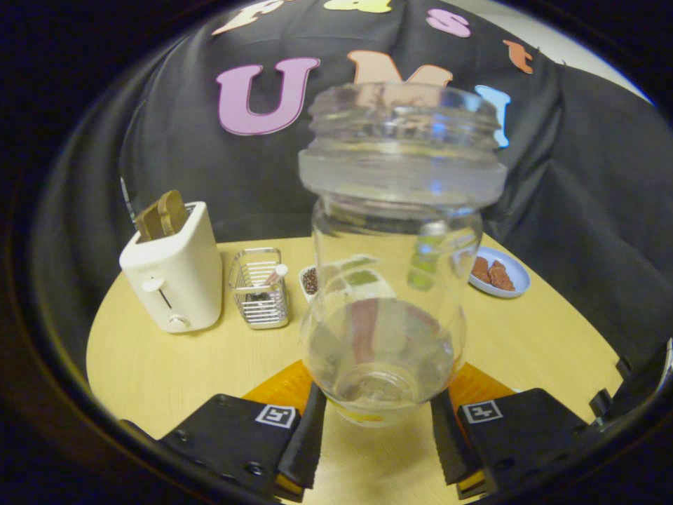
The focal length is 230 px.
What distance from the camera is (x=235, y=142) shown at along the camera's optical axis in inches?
20.94

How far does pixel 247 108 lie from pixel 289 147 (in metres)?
0.20

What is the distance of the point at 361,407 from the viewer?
0.08 m

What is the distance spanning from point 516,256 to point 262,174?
1125 mm

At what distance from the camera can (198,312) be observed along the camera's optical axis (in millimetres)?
273

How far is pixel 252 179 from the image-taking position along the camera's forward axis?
1.992ft

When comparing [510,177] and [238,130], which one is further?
[510,177]

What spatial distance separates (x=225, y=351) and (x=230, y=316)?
0.07 metres

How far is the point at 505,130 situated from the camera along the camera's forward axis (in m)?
0.58

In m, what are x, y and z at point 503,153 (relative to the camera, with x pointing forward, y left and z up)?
(0.626, -0.608, 0.454)

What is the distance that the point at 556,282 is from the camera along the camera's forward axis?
0.67m

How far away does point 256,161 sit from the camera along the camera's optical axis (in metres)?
0.58

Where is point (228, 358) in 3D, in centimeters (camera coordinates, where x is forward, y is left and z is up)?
(26.6, 16.1, -16.5)

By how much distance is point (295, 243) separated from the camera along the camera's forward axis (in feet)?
1.83

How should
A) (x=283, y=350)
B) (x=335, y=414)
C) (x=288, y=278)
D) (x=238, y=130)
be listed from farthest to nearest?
(x=238, y=130)
(x=288, y=278)
(x=283, y=350)
(x=335, y=414)

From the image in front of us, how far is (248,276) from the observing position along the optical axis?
1.196 ft

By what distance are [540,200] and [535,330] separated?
798 mm

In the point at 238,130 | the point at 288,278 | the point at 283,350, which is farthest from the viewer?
the point at 238,130

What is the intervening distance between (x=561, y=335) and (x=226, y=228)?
94.8 centimetres

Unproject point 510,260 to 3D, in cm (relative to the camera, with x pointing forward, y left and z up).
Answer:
(47.1, -44.3, -2.0)

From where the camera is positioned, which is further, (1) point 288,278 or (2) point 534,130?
(2) point 534,130

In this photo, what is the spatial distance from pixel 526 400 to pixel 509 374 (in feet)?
0.99
